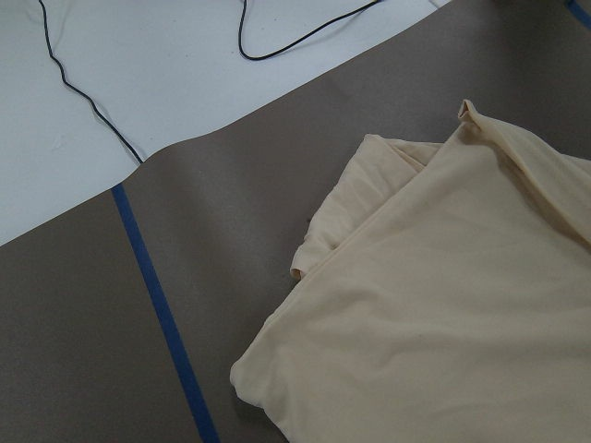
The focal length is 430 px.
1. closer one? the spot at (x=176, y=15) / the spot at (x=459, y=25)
The spot at (x=459, y=25).
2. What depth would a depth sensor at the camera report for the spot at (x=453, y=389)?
~24.6 centimetres.
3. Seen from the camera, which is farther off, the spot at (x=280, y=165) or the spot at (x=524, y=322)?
The spot at (x=280, y=165).
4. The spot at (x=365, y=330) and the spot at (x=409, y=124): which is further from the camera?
The spot at (x=409, y=124).
